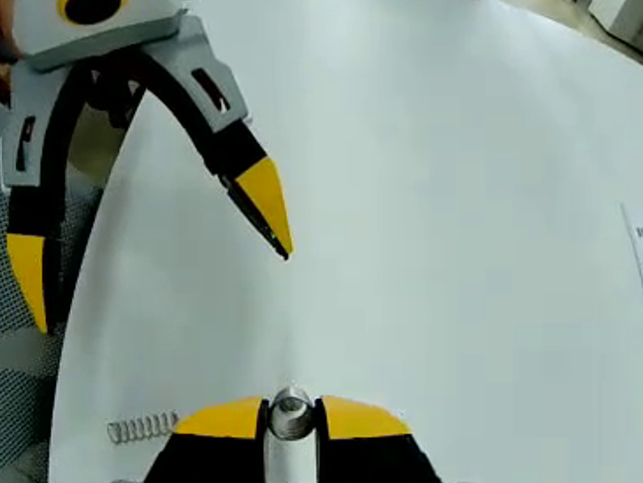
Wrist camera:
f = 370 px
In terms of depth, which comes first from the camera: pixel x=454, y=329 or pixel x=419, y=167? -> Pixel x=454, y=329.
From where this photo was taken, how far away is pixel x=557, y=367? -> ~260 millimetres.
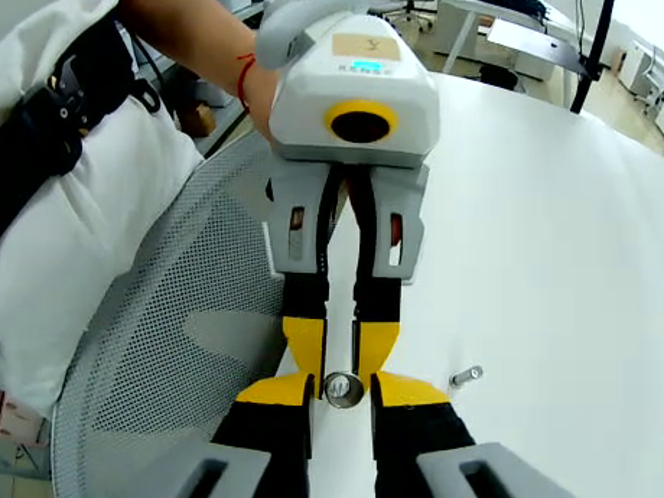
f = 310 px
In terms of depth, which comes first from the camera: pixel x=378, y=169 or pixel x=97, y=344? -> Pixel x=378, y=169.
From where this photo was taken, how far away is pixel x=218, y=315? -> ~278 millimetres.
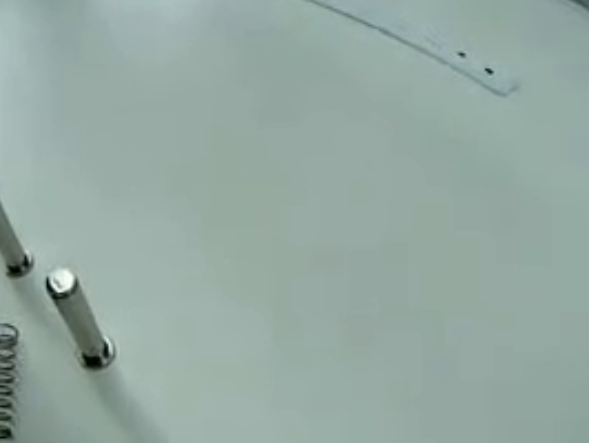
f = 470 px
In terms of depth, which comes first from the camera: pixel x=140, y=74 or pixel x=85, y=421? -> Pixel x=85, y=421.
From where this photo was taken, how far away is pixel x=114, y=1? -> ~460 millimetres.
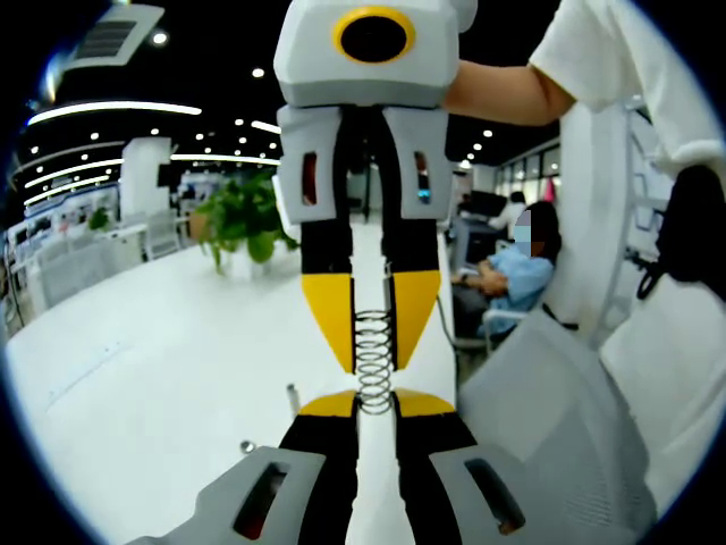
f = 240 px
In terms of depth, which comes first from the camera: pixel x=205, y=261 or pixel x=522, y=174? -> Pixel x=205, y=261.
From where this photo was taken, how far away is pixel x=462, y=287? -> ~1110 millimetres.
